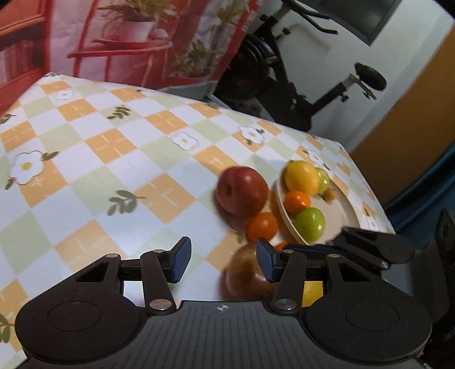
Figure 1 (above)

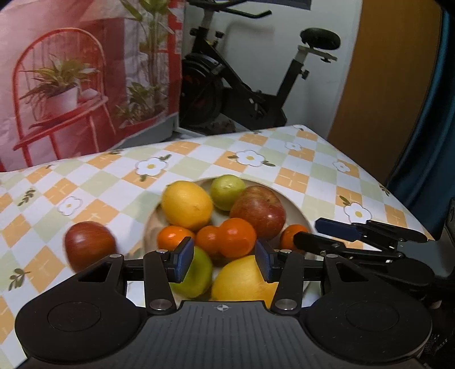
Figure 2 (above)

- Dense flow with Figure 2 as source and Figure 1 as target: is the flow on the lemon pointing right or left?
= right
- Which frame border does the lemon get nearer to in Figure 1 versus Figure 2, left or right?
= right
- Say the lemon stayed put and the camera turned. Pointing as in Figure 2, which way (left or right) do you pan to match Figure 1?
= left
